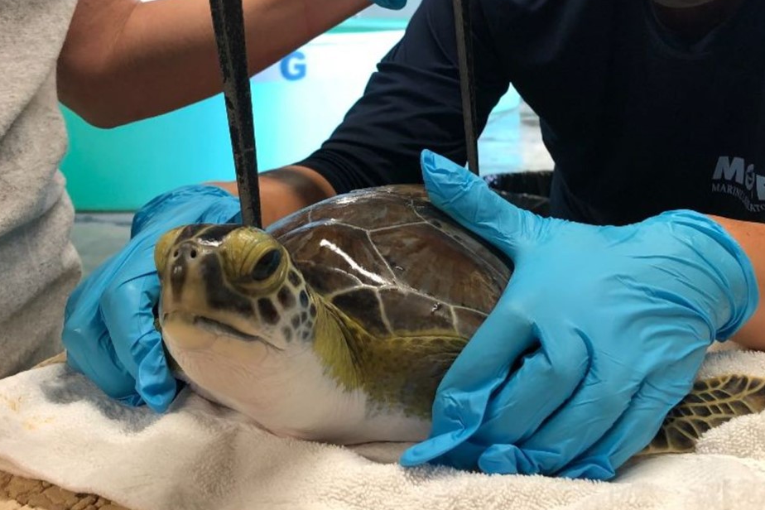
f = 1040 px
Does the turtle shell lie beyond 0.4 metres of the camera?
[a] No
[b] Yes
Answer: b
the depth at the blue latex glove at (579, 335)?
[a] 0.511 metres
[b] 1.094 metres
[c] 0.239 metres
Answer: a
Range to the sea turtle?
[a] 0.898 metres
[b] 0.528 metres
Answer: b
